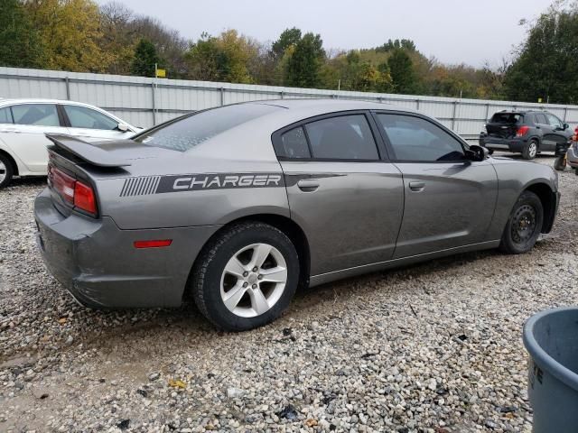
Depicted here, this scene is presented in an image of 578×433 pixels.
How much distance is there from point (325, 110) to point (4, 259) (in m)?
3.27

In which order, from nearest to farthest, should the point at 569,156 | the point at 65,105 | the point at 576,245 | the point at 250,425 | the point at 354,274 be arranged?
1. the point at 250,425
2. the point at 354,274
3. the point at 576,245
4. the point at 65,105
5. the point at 569,156

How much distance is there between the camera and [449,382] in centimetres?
262

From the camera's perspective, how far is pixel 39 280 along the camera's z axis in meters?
3.88

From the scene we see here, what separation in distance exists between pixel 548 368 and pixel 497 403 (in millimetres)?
1157

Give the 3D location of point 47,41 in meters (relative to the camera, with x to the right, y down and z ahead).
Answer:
(-19.98, -14.45, 38.94)

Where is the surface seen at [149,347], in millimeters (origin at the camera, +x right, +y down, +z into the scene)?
(-868, 817, 2928)

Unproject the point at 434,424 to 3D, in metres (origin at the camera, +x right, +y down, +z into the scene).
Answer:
(0.71, 1.01, 2.29)

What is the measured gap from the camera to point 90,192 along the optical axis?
2.57 metres

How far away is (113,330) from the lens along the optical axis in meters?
3.11

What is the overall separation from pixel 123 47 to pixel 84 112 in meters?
42.3

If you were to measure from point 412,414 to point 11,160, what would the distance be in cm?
778

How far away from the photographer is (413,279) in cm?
419

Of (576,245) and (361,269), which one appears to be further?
(576,245)

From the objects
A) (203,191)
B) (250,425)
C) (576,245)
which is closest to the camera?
(250,425)

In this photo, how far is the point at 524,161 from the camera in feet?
15.5

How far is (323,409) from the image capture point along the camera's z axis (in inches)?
93.2

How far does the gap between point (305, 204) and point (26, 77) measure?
13089mm

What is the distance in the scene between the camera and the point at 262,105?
3.60 m

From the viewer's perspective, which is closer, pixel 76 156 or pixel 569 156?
pixel 76 156

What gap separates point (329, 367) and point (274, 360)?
1.08ft

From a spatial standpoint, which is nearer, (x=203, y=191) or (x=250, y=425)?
(x=250, y=425)

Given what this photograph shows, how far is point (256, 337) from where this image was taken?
3.06 m
